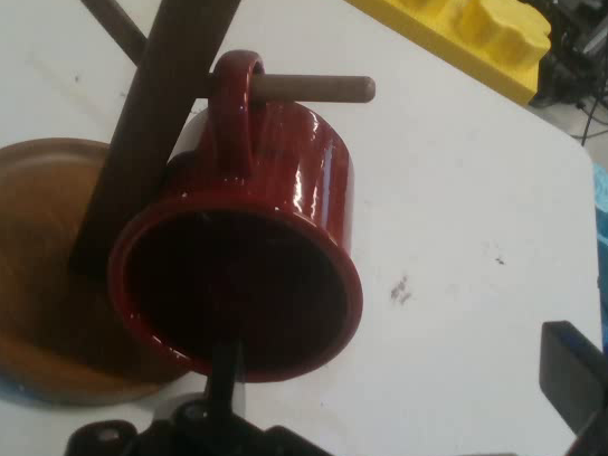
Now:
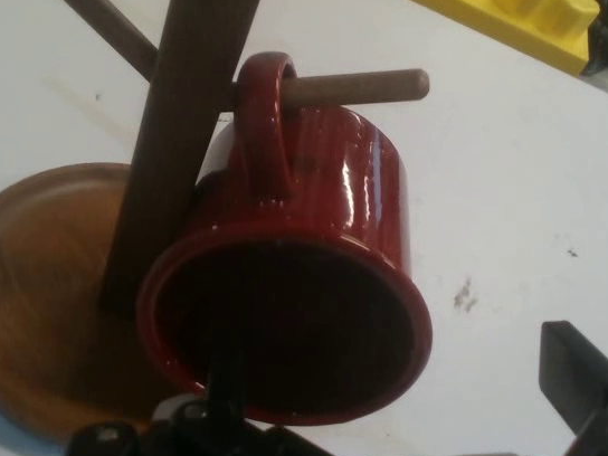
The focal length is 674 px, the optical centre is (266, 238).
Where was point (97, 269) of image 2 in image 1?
[69, 235]
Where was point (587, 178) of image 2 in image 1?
[520, 196]
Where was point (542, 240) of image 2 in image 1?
[474, 248]
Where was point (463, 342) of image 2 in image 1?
[395, 330]
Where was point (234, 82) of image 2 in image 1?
[210, 72]
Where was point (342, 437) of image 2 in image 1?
[280, 403]
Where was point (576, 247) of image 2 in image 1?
[503, 256]
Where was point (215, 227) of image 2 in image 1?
[184, 195]
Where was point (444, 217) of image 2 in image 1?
[388, 219]
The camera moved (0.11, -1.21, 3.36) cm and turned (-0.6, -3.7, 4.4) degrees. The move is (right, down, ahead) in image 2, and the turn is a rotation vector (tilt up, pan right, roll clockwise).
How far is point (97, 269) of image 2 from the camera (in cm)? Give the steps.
Same point in image 1: (69, 235)
Lens distortion: small
Without the rotation = (69, 235) rotated by (0.6, 3.7, -4.4) degrees = (115, 241)
Parallax in y = 241 - 269 = -28 px
Pixels from centre = 241 - 238 = 3 px
Depth = (focal length * move down - pixels from centre * move ahead) / parallax = (674 * (-1.21) - 3 * 3.36) / (-28) = (-815.54 - 10.08) / (-28) = -825.62 / (-28) = 29.5 cm
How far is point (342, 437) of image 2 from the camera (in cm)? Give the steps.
Same point in image 1: (280, 403)
Lens distortion: small
Without the rotation = (280, 403) rotated by (0.6, 3.7, -4.4) degrees = (336, 393)
Parallax in y = 393 - 437 = -44 px
Pixels from centre = 393 - 238 = 155 px
Depth = (focal length * move down - pixels from centre * move ahead) / parallax = (674 * (-1.21) - 155 * 3.36) / (-44) = (-815.54 - 520.8) / (-44) = -1336.34 / (-44) = 30.4 cm
